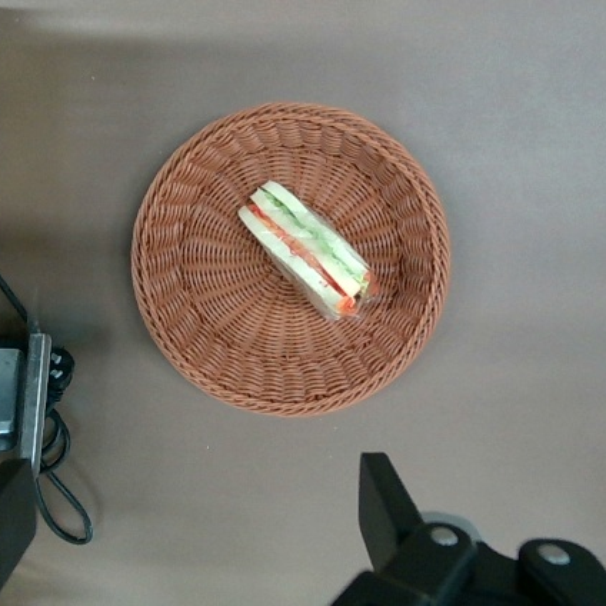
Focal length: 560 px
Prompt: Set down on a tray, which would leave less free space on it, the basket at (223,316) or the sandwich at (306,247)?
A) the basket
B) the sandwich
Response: A

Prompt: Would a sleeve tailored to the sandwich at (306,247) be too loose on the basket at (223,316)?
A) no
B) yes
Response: A

